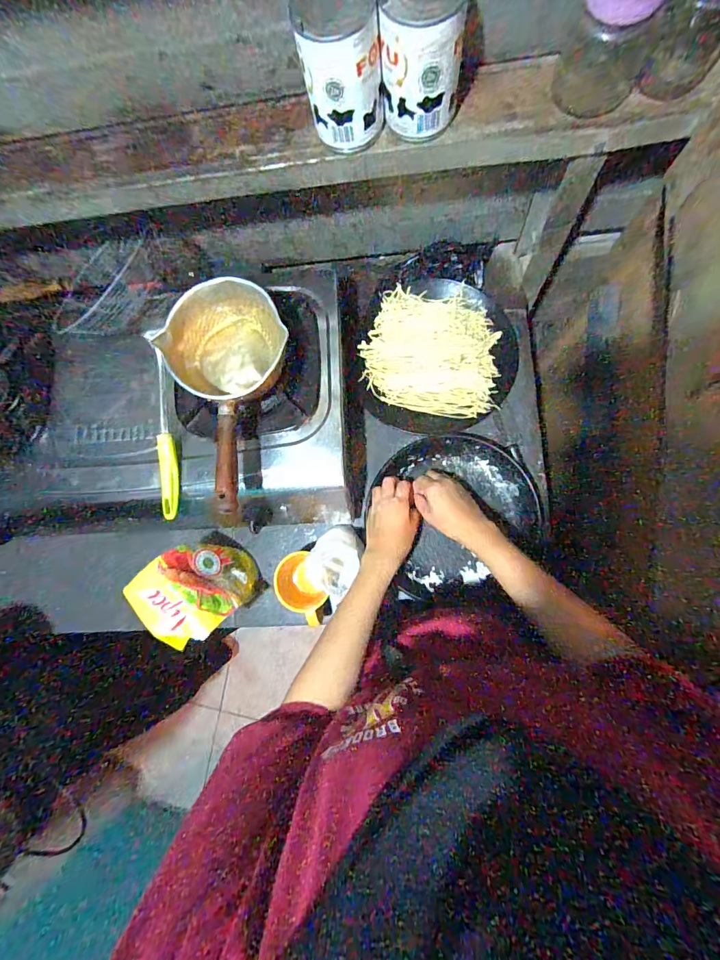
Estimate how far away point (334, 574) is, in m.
0.582
